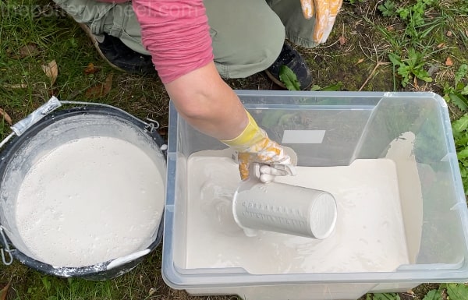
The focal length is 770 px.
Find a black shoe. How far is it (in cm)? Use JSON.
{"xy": [121, 54], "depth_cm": 158.6}
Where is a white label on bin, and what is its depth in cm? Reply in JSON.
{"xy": [303, 136], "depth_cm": 153.8}
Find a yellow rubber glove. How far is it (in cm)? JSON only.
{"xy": [259, 153], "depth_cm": 134.3}
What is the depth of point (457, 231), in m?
1.384
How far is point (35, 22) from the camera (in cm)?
167.6
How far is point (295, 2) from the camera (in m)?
1.522
